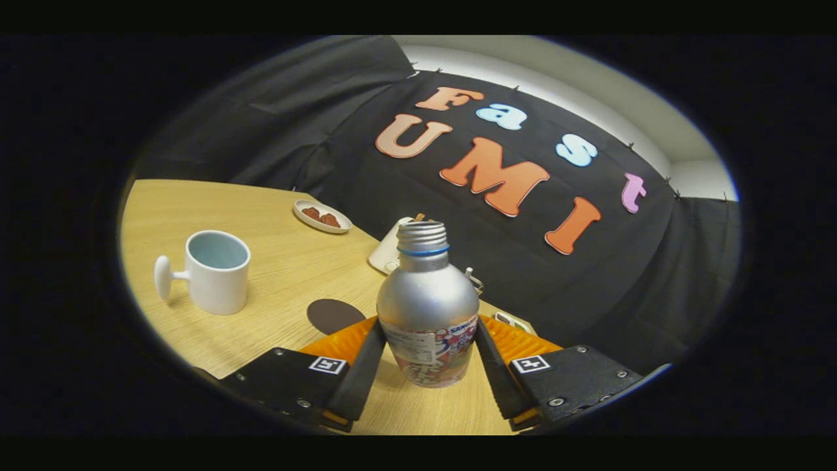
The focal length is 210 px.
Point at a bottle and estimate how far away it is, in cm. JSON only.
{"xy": [428, 299], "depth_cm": 10.7}
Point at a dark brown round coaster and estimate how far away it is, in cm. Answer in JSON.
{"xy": [332, 314], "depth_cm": 28.0}
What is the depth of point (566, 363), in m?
0.064
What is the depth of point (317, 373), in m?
0.064
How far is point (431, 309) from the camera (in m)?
0.106
